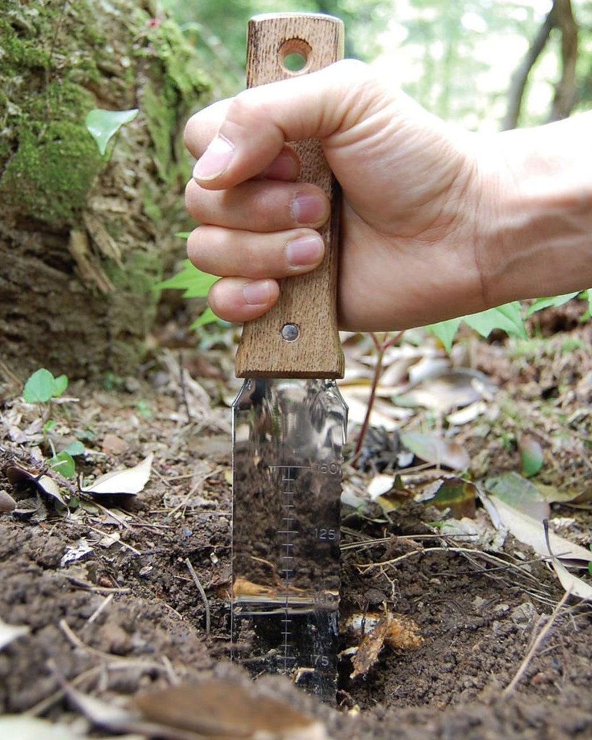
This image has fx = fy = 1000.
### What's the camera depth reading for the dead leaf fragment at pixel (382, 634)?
14.6 inches

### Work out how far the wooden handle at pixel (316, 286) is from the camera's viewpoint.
14.8 inches

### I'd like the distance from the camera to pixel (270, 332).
14.7 inches

